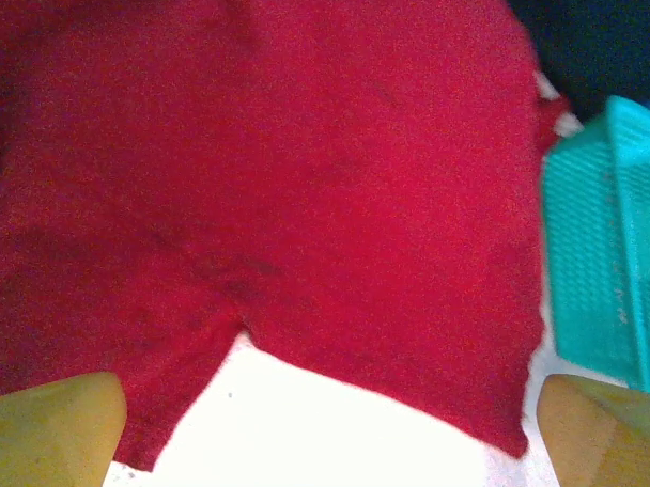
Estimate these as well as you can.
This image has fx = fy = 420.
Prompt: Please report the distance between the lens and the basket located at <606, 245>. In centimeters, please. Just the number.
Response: 47.6

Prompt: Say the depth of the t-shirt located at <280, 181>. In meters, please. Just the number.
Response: 0.287

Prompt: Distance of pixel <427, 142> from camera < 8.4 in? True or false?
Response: false

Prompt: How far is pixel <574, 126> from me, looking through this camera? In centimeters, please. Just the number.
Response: 65.4

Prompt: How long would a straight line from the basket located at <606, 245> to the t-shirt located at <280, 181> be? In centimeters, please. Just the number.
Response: 40.4

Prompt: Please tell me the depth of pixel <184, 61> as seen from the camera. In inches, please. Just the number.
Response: 9.8

